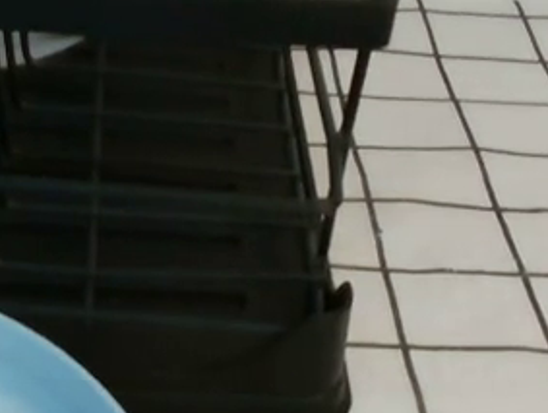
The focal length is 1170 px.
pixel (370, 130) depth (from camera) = 48.7 centimeters.
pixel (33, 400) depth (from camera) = 30.1 centimeters.
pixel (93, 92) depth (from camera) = 45.7 centimeters.
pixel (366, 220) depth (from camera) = 43.9 centimeters.
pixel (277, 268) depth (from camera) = 37.7 centimeters.
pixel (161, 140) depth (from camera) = 44.1 centimeters.
